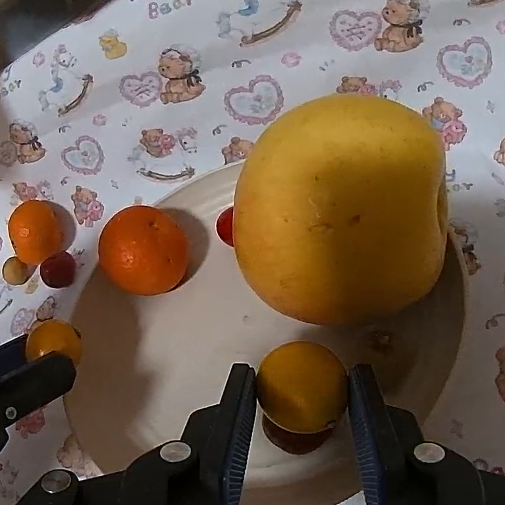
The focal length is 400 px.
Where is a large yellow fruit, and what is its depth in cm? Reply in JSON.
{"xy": [340, 223], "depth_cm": 11.7}
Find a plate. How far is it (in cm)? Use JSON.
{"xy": [157, 357], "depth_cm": 19.2}
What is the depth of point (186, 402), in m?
0.172
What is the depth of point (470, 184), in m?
0.218
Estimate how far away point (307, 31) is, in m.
0.195
